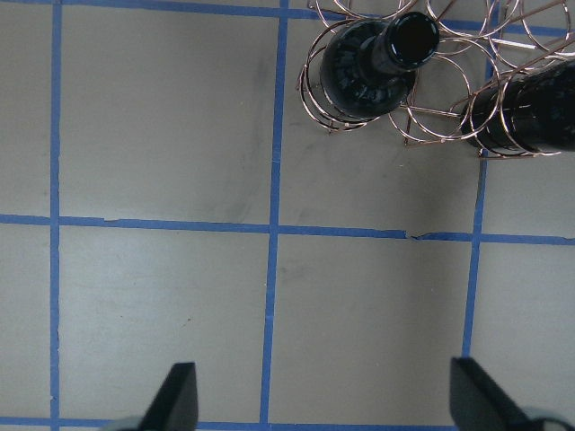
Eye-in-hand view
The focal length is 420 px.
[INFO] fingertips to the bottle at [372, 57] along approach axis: 106 millimetres
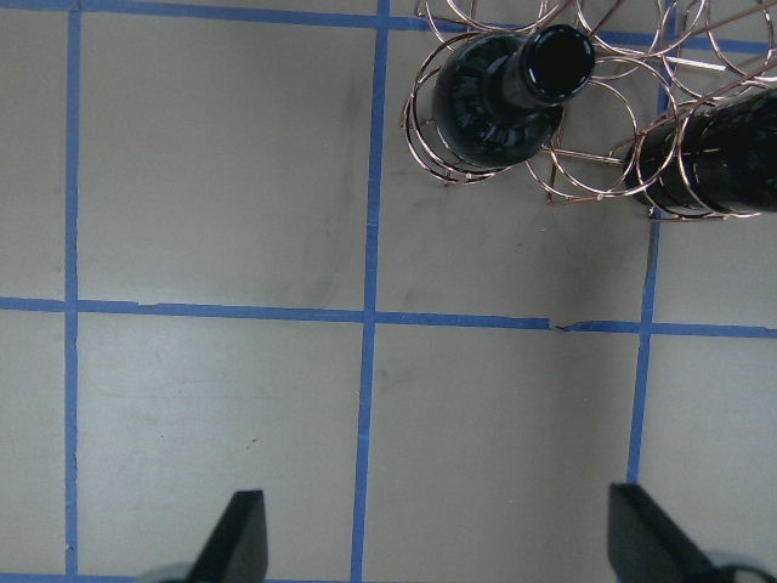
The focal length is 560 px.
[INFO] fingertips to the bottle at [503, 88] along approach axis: 103 millimetres
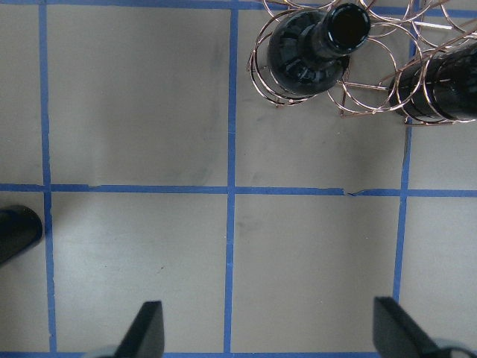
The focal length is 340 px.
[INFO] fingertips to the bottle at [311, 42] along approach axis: 93 millimetres
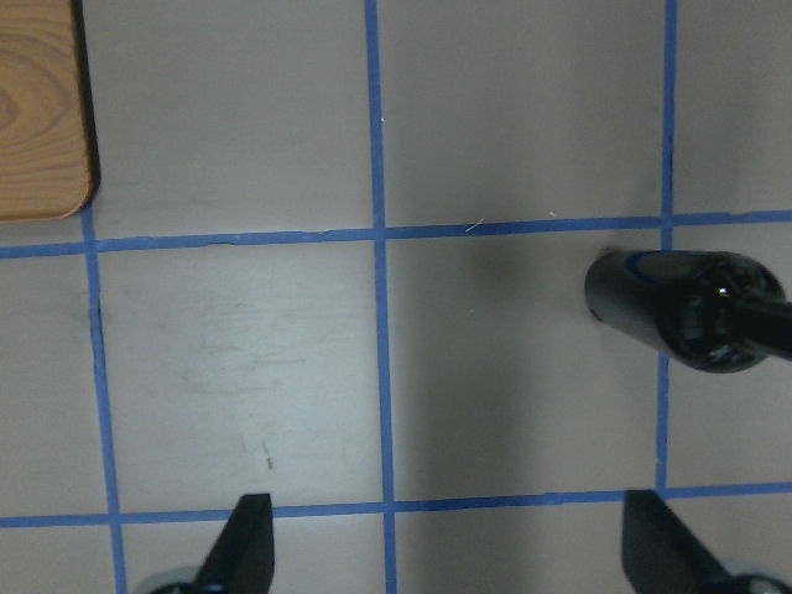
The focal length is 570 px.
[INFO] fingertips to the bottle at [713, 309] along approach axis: 160 millimetres
